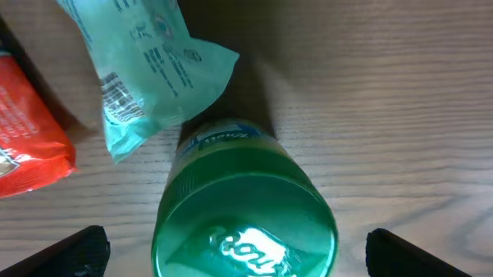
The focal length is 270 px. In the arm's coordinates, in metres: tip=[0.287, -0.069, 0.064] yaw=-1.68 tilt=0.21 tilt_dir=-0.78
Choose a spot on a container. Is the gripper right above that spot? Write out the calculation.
Container: at (246, 238)
Going straight down, the gripper lands at: (233, 242)
Error right in the image ≈ 0.004 m
Error up in the image ≈ 0.004 m
Image right, in the arm's axes = (cos(yaw), sin(yaw)) = (cos(-1.68), sin(-1.68)) = (-0.109, -0.994)
Image up, in the arm's axes = (-sin(yaw), cos(yaw)) = (0.994, -0.109)
Move = error right · image right + error up · image up = 0.004 · (-0.109, -0.994) + 0.004 · (0.994, -0.109) = (0.004, -0.004) m
Goal = tip + move = (0.287, -0.069) + (0.004, -0.004) = (0.291, -0.073) m
Length of the move = √(0.004² + (-0.004)²) = 0.006 m
Lined up (within 0.02 m)? 0.006 < 0.02, so yes
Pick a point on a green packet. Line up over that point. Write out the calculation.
Green packet: at (164, 70)
Going straight down, the gripper lands at: (233, 242)
Error right in the image ≈ -0.024 m
Error up in the image ≈ 0.058 m
Image right, in the arm's axes = (cos(yaw), sin(yaw)) = (cos(-1.68), sin(-1.68)) = (-0.109, -0.994)
Image up, in the arm's axes = (-sin(yaw), cos(yaw)) = (0.994, -0.109)
Move = error right · image right + error up · image up = -0.024 · (-0.109, -0.994) + 0.058 · (0.994, -0.109) = (0.060, 0.018) m
Goal = tip + move = (0.287, -0.069) + (0.060, 0.018) = (0.347, -0.051) m
Length of the move = √(0.060² + 0.018²) = 0.063 m
Lined up before the move (within 0.02 m)? 0.063 ≥ 0.02, so no
